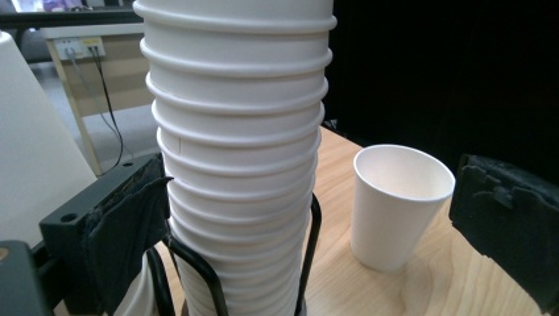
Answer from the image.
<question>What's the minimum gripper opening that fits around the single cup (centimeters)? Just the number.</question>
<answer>7.2</answer>
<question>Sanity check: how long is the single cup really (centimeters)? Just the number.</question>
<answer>12.4</answer>
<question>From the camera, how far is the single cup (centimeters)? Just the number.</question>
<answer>23.5</answer>
